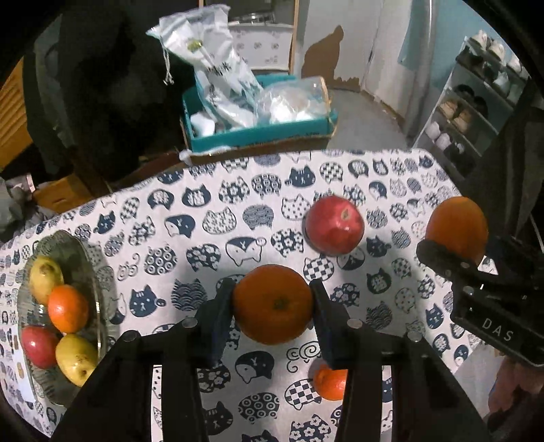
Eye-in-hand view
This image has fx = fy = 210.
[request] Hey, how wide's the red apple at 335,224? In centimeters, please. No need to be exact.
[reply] 7 cm
